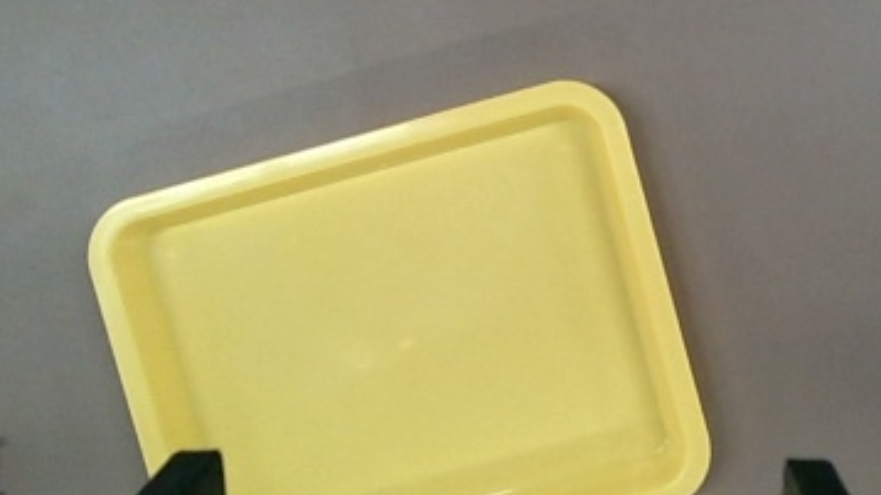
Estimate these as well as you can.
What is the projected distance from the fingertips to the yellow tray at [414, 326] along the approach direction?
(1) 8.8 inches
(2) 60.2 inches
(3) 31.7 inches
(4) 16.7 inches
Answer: 4
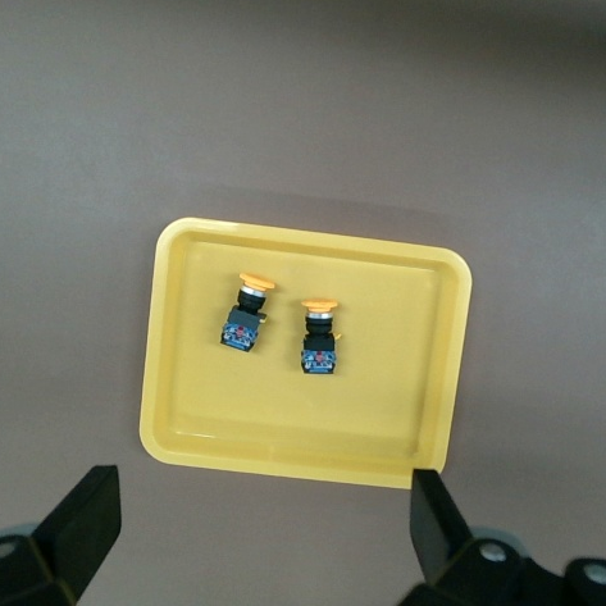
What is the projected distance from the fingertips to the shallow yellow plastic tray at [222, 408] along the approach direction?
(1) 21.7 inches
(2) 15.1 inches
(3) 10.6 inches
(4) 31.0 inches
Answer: 2
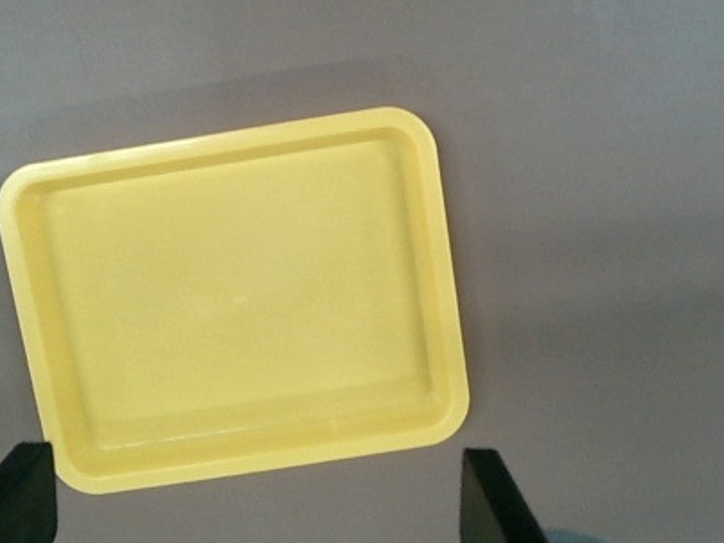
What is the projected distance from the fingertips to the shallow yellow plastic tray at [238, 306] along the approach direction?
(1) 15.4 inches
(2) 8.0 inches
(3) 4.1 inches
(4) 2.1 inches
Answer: 1
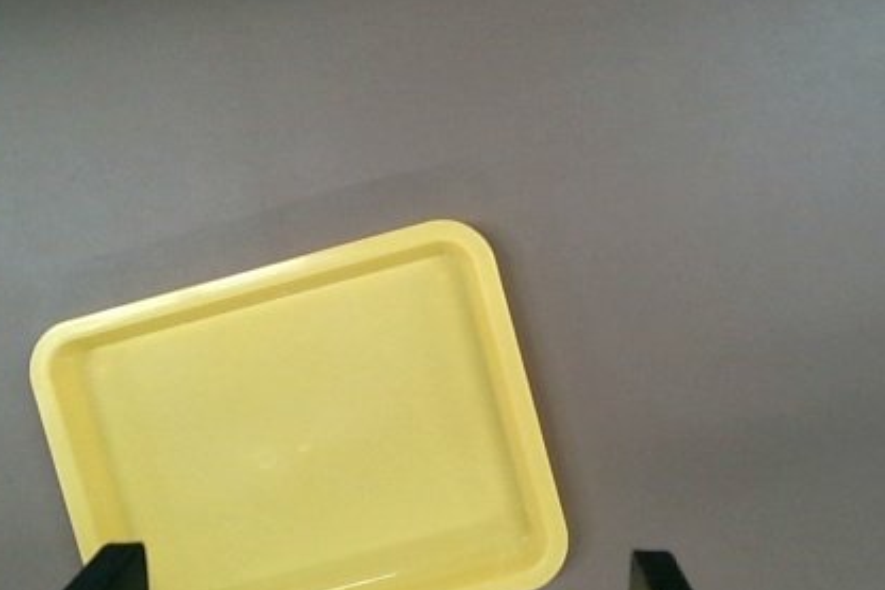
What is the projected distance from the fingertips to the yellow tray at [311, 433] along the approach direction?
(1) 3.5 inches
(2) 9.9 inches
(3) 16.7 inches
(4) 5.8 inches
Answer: 3
